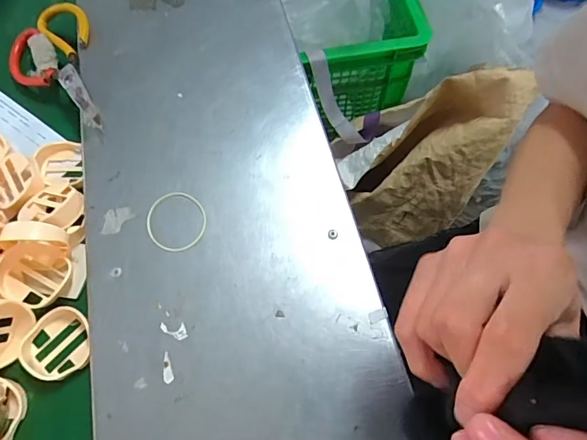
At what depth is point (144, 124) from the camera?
1.434 feet

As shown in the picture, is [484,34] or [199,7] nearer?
[199,7]

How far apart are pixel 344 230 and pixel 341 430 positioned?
6.37 inches

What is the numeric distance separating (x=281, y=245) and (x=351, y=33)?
1.527ft

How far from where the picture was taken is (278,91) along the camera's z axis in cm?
46.3

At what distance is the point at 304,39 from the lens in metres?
0.700

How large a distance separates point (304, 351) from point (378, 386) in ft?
0.202

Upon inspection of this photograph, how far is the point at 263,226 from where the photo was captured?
39.0 centimetres

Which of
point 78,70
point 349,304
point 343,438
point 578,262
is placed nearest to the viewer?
point 343,438

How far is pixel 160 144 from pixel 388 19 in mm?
645

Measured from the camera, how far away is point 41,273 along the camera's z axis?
15.43 inches

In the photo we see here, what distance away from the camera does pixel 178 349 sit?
1.140 feet

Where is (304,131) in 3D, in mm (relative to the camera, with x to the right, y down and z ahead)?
(11, -89, 437)

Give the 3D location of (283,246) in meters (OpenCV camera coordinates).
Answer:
(-0.009, 0.024, 0.382)

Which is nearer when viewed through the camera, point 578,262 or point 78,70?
point 578,262

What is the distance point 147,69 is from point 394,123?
0.487 m

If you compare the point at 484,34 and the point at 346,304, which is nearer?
the point at 346,304

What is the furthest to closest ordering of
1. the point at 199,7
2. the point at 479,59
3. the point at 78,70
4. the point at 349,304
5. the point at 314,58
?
the point at 479,59
the point at 314,58
the point at 199,7
the point at 78,70
the point at 349,304

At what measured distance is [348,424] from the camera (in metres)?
0.324

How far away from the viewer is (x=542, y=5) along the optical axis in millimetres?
1471

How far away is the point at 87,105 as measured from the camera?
437 mm

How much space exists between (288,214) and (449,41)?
0.604 metres

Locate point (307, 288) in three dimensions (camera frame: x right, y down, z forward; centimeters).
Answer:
(1.2, 5.8, 36.8)
